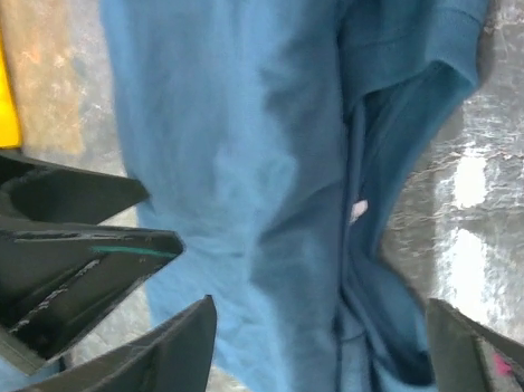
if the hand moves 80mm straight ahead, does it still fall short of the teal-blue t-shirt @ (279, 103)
no

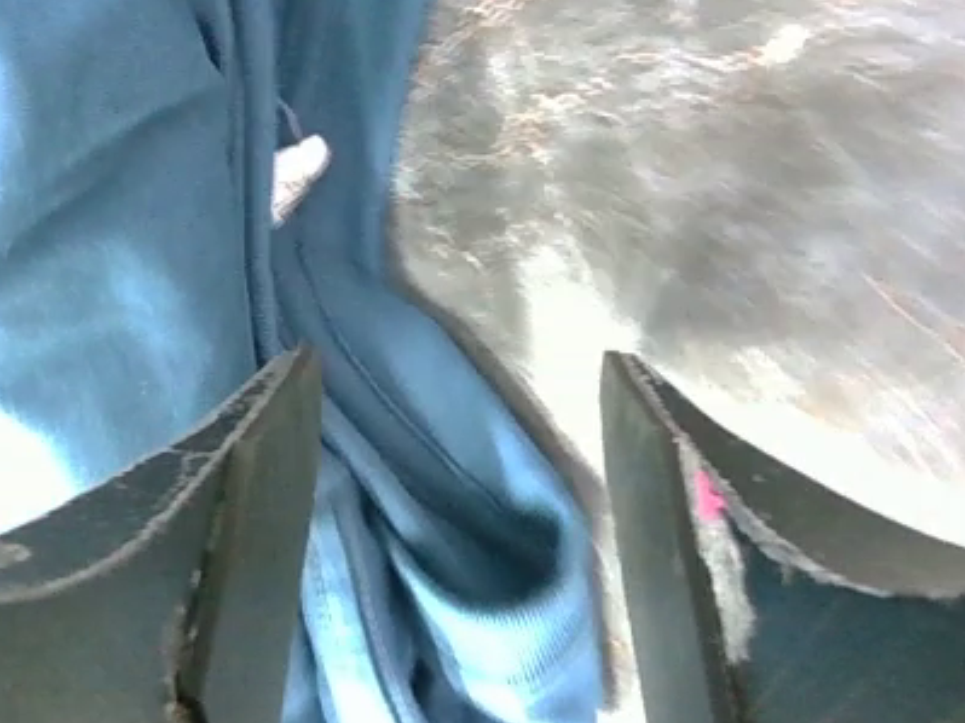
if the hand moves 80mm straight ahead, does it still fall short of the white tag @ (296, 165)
no

